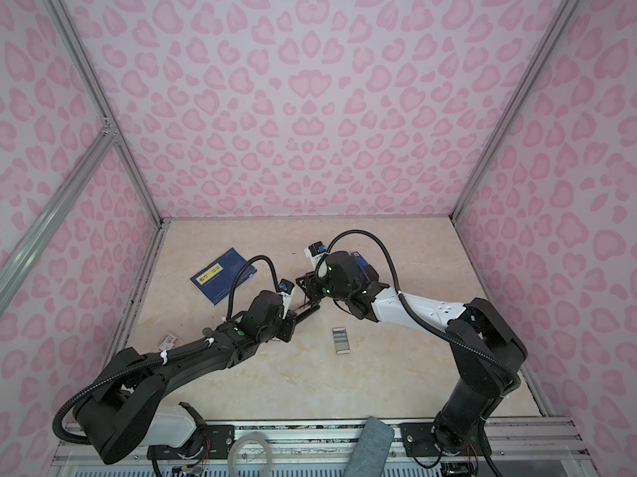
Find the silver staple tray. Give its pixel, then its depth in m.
(340, 337), 0.915 m
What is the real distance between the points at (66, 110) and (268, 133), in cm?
53.8
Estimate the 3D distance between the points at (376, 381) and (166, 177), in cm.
94.9
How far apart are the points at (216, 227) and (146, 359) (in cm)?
78.3
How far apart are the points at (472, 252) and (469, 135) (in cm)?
43.7
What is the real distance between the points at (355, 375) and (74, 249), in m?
0.820
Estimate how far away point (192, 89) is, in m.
0.889
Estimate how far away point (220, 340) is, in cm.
59.2
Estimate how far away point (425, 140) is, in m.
1.017
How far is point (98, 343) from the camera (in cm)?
91.0
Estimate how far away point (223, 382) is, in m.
0.841
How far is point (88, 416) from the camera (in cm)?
43.5
